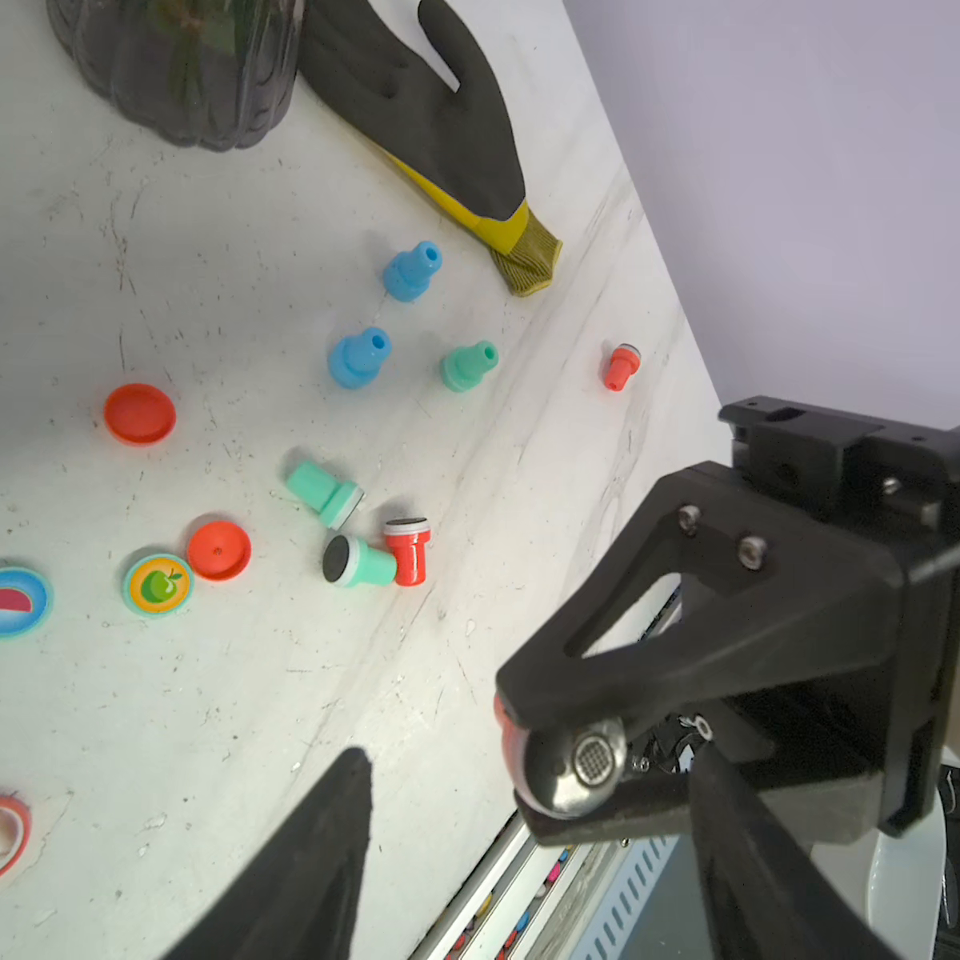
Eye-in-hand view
I'm aiming for the glove @ <446, 131>: left or right from here?
A. left
B. right
-> A
How much more must the gripper move forward for its fingers to be level with the glove @ <446, 131>?
A. 22.3cm
B. 38.1cm
C. 13.1cm
D. 65.0cm
-> B
Which vertical adjustment, up or down in the camera picture, aims the jaws straight at the glove @ <446, 131>?
A. down
B. up
-> B
